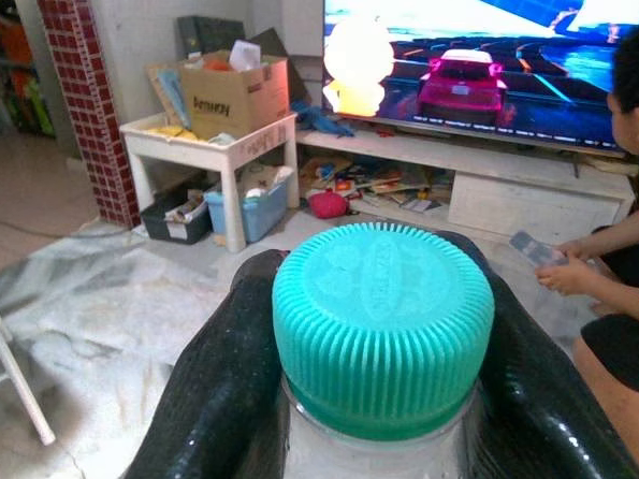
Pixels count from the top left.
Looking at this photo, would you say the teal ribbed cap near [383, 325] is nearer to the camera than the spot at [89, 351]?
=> Yes.
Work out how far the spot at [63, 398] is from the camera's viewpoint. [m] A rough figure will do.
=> It's 1.03 m away.
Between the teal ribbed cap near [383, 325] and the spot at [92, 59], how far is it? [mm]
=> I get 1652 mm.
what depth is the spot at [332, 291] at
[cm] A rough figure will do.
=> I'd estimate 6 cm.
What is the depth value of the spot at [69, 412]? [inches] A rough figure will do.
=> I'd say 40 in.
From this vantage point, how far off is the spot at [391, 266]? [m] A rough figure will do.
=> Estimated at 0.07 m.
